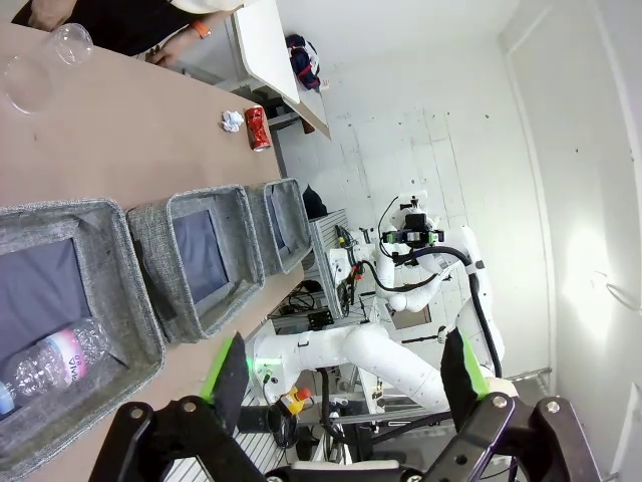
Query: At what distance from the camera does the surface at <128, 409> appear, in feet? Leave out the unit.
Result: 0.3
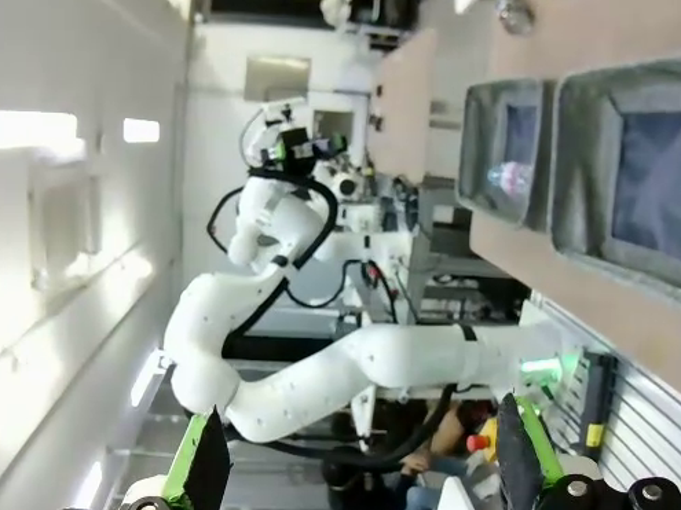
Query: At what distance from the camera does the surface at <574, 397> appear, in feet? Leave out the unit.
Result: 2.7
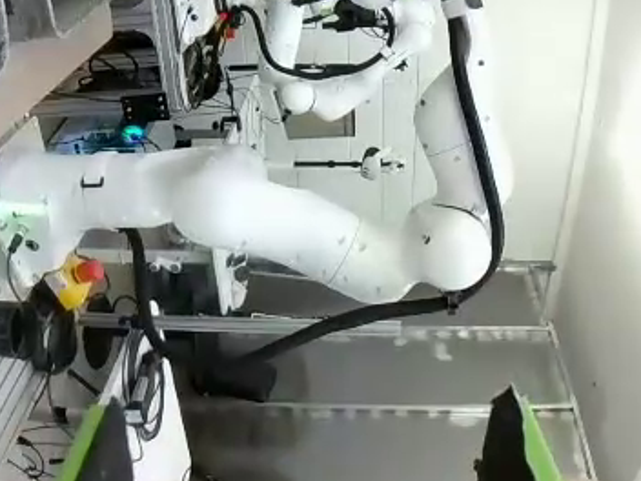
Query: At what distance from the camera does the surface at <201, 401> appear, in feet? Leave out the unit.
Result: 11.3
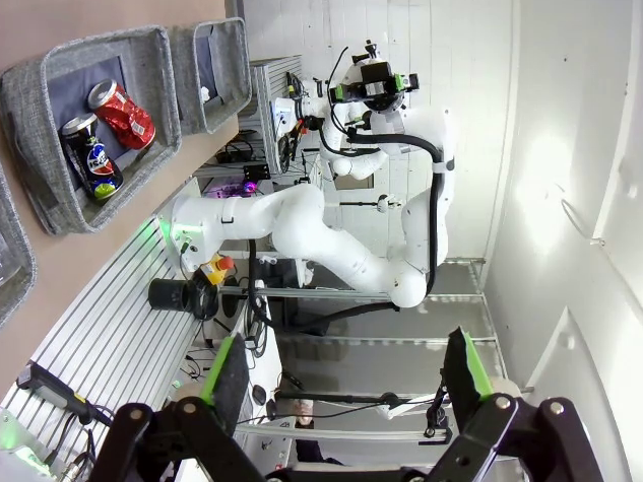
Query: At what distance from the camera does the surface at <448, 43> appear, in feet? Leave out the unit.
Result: 9.4
